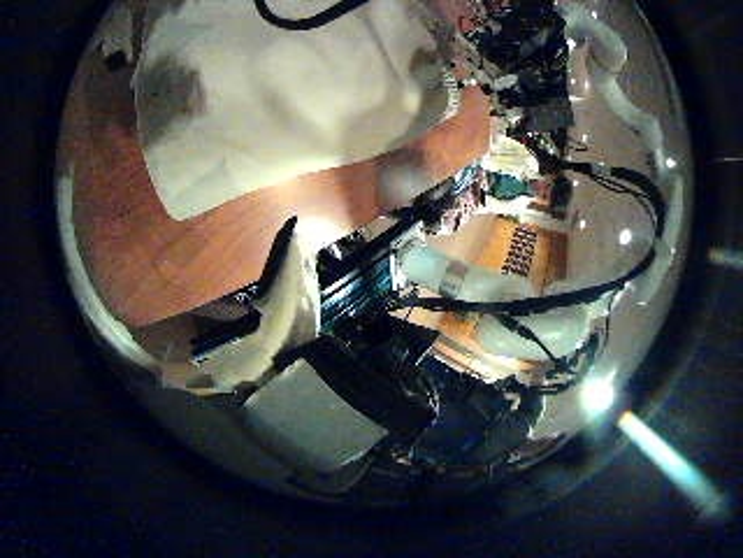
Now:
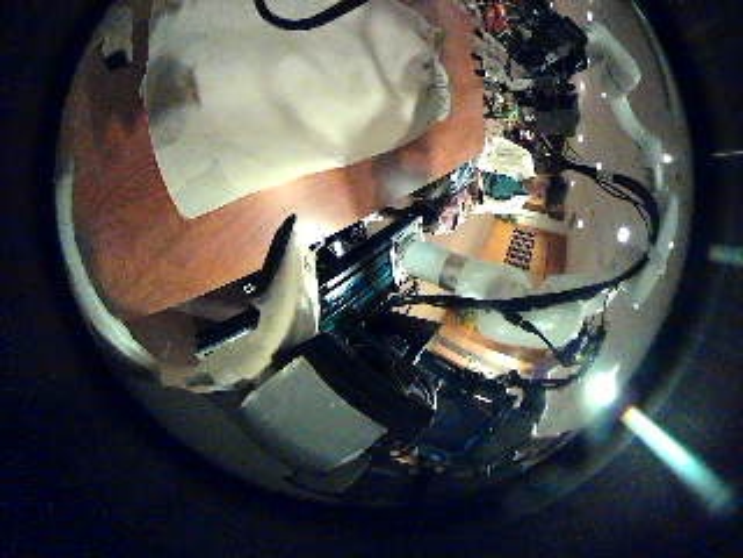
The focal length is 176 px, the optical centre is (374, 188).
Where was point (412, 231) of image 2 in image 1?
[412, 235]
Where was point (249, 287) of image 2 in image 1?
[243, 296]
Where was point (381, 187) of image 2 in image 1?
[383, 187]
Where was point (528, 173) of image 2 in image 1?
[532, 172]
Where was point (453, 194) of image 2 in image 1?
[456, 194]
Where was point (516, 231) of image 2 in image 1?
[518, 230]
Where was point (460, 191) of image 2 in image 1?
[463, 192]
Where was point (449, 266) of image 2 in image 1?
[449, 274]
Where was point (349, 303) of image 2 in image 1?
[347, 309]
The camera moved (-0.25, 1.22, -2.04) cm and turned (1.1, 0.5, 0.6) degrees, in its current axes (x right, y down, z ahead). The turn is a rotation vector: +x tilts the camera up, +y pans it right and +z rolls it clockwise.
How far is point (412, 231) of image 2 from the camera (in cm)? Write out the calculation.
In image 1: (412, 235)
Lens distortion: small
With the camera's turn undone = (412, 235) rotated by (-1.1, -0.5, -0.6) degrees = (411, 238)
Parallax in y = 238 - 231 = 7 px, too small to triangulate
Estimated depth ~ 45.2 cm
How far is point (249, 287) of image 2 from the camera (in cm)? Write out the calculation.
In image 1: (243, 296)
Lens distortion: too large to triangulate
Estimated depth ~ 24.0 cm
